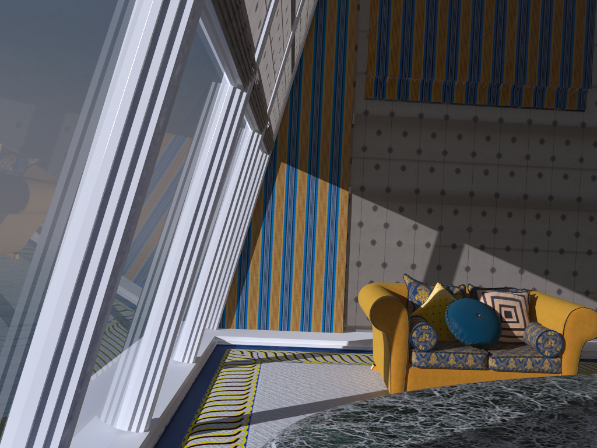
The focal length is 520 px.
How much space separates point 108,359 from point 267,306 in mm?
17198

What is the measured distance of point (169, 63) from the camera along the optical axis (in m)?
1.58

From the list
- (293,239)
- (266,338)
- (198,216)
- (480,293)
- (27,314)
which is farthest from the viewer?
(27,314)

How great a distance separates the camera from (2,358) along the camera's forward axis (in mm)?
19659

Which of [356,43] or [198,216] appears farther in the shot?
[356,43]

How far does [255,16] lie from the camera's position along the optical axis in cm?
274

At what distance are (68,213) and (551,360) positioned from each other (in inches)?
809

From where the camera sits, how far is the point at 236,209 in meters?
4.59

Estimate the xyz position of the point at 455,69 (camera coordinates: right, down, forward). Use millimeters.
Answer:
(1702, -1863, 6032)

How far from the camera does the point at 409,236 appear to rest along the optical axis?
620 centimetres

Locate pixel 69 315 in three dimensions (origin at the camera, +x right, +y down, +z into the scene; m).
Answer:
(-0.73, 0.26, 1.57)

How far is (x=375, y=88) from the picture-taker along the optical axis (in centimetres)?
609

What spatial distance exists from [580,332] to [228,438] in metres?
2.81

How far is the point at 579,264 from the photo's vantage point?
6276 millimetres

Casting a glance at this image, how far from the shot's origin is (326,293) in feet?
20.2

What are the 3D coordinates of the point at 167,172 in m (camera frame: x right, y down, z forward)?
(-6.02, -2.42, 21.90)

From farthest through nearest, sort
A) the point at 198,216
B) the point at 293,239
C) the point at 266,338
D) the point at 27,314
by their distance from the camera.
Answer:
the point at 27,314 > the point at 293,239 > the point at 266,338 > the point at 198,216

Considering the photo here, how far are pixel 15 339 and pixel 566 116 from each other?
20.6 m

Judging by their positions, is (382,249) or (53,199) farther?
(53,199)

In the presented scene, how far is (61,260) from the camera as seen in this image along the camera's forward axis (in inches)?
151

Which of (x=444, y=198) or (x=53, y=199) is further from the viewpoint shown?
(x=53, y=199)

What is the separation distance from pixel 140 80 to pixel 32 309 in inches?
849

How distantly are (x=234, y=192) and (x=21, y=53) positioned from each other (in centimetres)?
2023
